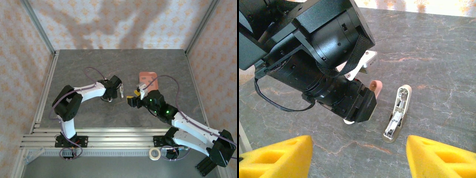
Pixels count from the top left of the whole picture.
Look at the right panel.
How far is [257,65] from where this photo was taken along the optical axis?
0.537 ft

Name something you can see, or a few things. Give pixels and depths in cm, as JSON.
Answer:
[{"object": "open silver channel", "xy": [396, 119], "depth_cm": 27.7}]

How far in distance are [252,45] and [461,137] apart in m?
0.32

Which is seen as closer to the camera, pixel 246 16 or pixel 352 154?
pixel 246 16

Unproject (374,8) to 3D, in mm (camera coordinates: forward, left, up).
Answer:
(704, -77, 388)

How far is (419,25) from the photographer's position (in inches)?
19.99

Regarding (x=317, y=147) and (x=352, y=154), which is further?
(x=317, y=147)

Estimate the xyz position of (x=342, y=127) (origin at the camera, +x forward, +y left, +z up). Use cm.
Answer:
(31.7, 3.6, -8.8)

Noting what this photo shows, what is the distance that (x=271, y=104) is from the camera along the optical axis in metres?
0.42

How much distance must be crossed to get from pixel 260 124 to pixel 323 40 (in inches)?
14.26

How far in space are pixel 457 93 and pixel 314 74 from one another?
0.29 metres

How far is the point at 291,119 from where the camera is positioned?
369 millimetres

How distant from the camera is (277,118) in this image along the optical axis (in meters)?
0.38

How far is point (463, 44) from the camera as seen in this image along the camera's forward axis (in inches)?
15.46

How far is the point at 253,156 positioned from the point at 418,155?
80 mm

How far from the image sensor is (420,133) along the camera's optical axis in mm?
270

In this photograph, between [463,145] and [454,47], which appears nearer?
[463,145]

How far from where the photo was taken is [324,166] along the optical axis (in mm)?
273
